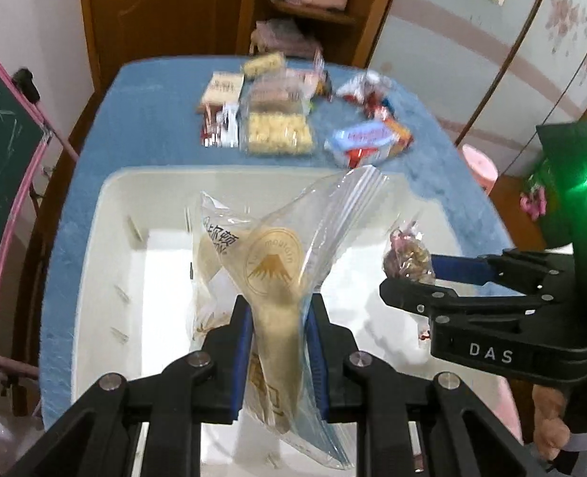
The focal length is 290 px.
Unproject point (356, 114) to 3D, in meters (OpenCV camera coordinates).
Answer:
(0.116, -0.222, 0.486)

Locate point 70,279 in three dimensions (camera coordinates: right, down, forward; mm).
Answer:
(-226, 44, 234)

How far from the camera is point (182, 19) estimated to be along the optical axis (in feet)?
3.659

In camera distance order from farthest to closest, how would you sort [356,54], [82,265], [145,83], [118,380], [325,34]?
1. [325,34]
2. [356,54]
3. [145,83]
4. [82,265]
5. [118,380]

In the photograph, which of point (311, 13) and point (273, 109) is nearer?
point (273, 109)

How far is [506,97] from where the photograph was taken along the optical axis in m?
1.137

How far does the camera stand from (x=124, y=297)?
0.752 feet

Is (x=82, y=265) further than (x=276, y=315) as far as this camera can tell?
Yes

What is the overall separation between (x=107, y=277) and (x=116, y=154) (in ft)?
0.701

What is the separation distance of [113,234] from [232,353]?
0.195m

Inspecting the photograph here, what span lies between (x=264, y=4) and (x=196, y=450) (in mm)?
1652

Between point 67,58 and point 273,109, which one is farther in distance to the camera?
point 67,58

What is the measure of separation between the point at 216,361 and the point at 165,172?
0.191 meters

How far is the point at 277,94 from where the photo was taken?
0.390 meters

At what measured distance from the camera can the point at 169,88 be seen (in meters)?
0.426

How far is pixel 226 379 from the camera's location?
0.244 ft

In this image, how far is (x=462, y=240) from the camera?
0.381 metres

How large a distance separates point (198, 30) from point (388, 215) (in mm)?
1504

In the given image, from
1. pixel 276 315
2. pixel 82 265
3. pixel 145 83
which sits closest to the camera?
pixel 276 315

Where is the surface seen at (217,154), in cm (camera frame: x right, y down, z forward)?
(-10.0, -11.1, 36.4)

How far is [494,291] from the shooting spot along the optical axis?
1.043ft

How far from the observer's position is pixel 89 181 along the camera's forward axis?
29.8 cm

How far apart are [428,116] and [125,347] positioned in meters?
0.679
